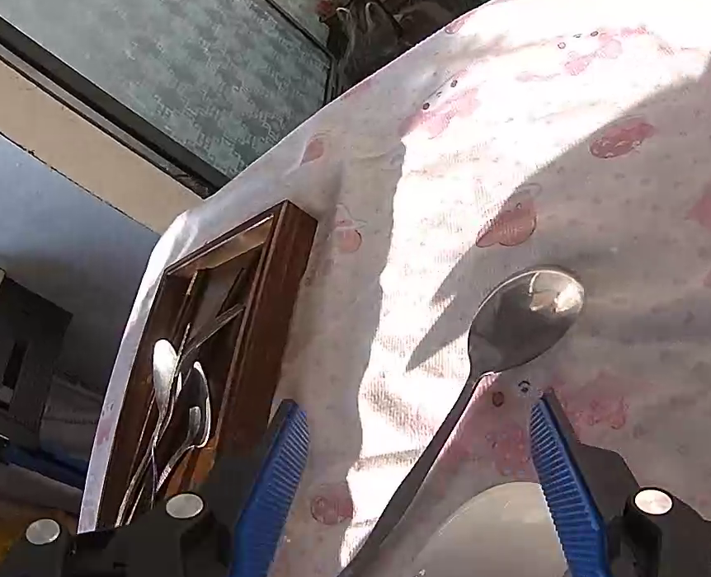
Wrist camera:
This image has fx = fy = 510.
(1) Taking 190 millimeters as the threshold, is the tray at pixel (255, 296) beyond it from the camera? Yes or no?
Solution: Yes.
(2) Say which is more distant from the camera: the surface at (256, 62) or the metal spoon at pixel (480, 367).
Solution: The surface at (256, 62).
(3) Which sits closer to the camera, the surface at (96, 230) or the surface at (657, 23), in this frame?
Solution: The surface at (657, 23).
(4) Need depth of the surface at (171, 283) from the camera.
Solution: Around 427 millimeters.
